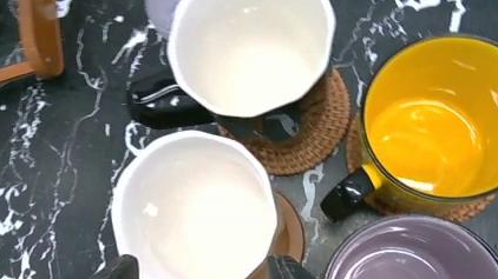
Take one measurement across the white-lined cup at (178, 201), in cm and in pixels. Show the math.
True size ≈ 8.2 cm
Edge pixels: (134, 157), (251, 274)
Size in pixels = sqrt((251 - 134)^2 + (274 - 157)^2) = 165 px
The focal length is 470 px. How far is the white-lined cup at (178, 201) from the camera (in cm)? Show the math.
Distance from the camera = focal length * true size / size in pixels = 470 * 8.2 / 165 = 23.4 cm
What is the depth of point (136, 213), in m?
0.233
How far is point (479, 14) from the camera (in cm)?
32.4
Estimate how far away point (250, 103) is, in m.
0.228
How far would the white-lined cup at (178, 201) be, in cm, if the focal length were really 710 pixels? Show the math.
Distance from the camera = focal length * true size / size in pixels = 710 * 8.2 / 165 = 35.3 cm
